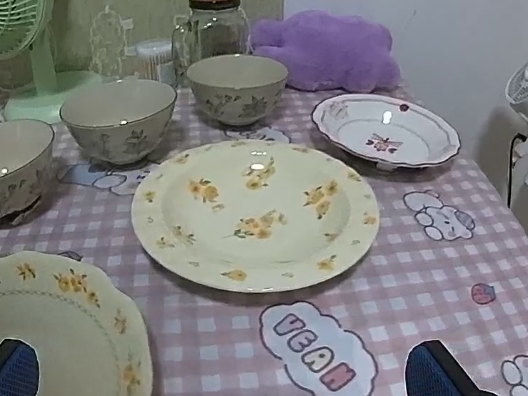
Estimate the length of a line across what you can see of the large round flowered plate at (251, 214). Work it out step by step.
True size ≈ 20.1 cm
Edge pixels: (131, 215), (379, 215)
Size in pixels = 379 - 131 = 248 px
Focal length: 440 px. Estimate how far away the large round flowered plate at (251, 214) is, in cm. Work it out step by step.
Distance = focal length · true size / size in pixels = 440 · 20.1 / 248 = 35.7 cm
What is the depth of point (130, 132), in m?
0.412
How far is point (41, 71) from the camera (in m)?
0.590
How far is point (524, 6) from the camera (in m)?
0.605
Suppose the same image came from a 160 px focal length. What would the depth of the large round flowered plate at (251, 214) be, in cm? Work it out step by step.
Distance = focal length · true size / size in pixels = 160 · 20.1 / 248 = 13.0 cm
